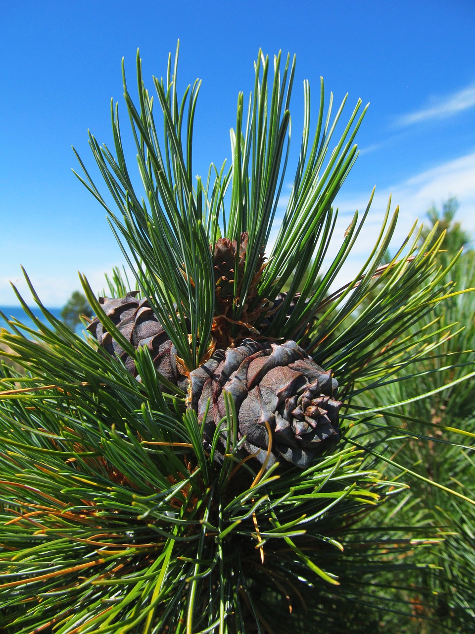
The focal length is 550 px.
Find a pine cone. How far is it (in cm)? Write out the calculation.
Position in the image: (270, 400)
Edges: (197, 368), (337, 429)
Size in pixels = √((337 − 197)² + (429 − 368)²) = 153 px
Physical size ≈ 6.3 cm
Depth = focal length × physical size / size in pixels = 550 × 6.3 / 153 = 22.6 cm
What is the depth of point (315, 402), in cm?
22.5
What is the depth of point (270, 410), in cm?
22.6
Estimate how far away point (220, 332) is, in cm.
24.3
